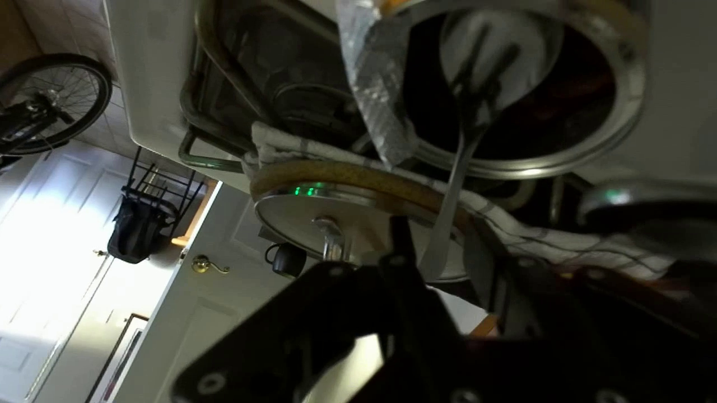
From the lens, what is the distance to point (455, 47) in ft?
0.429

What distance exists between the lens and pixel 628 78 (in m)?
0.114

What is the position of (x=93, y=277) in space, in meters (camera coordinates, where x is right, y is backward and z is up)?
(-2.009, -3.070, -0.559)

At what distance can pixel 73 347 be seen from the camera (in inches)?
113.34

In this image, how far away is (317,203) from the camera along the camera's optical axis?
247mm

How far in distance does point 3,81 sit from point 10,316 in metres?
1.930

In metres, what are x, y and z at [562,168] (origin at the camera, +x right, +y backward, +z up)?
(0.071, -0.146, 0.012)

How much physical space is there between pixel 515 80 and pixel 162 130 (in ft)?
1.139

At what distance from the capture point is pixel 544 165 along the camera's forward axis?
0.491 ft

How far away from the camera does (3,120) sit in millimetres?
2036

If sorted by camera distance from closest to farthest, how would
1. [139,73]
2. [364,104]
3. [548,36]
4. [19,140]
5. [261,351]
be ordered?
1. [261,351]
2. [548,36]
3. [364,104]
4. [139,73]
5. [19,140]

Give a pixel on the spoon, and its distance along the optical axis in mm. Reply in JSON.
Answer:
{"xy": [460, 168], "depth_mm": 160}

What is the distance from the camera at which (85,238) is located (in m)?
3.121

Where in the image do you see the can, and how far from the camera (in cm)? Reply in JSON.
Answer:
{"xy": [532, 168], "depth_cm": 15.3}

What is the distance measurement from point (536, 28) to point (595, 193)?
174 mm

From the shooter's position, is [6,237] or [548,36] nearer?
[548,36]

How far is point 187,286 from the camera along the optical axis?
4.489 ft

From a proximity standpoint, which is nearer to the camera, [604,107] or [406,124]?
[604,107]

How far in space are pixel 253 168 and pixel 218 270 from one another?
1.221m

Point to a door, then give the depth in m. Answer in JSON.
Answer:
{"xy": [55, 224], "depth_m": 3.078}
